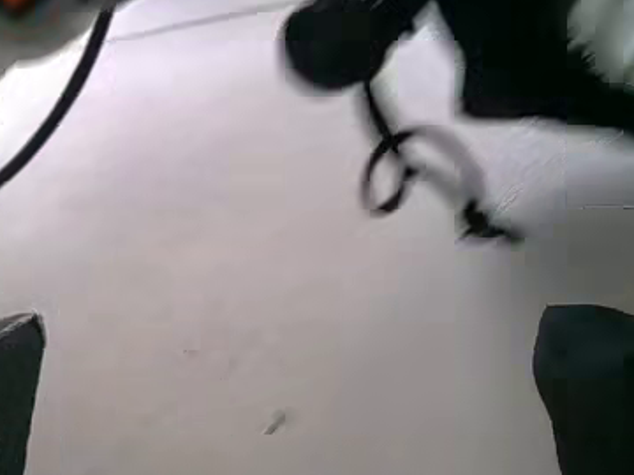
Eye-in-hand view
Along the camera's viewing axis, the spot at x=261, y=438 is 0.208 metres out.
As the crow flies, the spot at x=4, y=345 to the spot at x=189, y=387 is 0.159 metres.
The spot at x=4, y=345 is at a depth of 0.079 metres.
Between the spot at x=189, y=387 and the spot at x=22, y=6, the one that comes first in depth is the spot at x=22, y=6.
